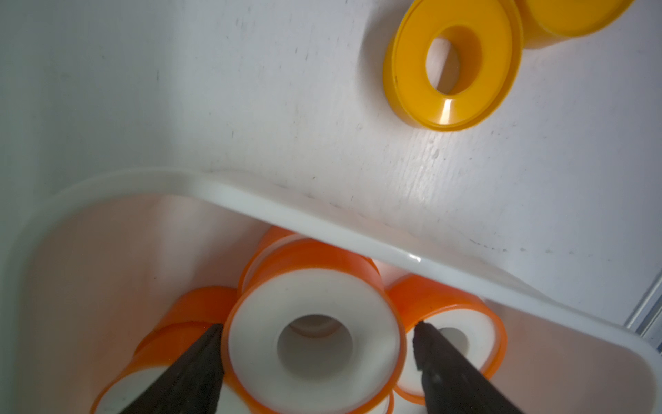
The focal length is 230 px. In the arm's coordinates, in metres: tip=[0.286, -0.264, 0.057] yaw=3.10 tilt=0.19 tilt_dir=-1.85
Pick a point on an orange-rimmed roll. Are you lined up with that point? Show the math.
Orange-rimmed roll: at (315, 292)
Going straight down, the gripper lands at: (324, 268)
Offset right in the image ≈ -0.005 m
Offset up in the image ≈ 0.023 m, ignoring height (the point only appears below the landing spot because of the viewpoint)
Image right, in the arm's axes = (cos(yaw), sin(yaw)) = (cos(3.10), sin(3.10)) = (-0.999, 0.042)
Image up, in the arm's axes = (-sin(yaw), cos(yaw)) = (-0.042, -0.999)
Move = offset right × image right + offset up × image up = -0.005 × (-0.999, 0.042) + 0.023 × (-0.042, -0.999) = (0.004, -0.023) m
Goal = tip + move = (0.286, -0.264) + (0.004, -0.023) = (0.290, -0.287) m
Length of the move = √(0.004² + (-0.023)²) = 0.023 m
Lined up (within 0.02 m)? 0.023 ≥ 0.02, so no
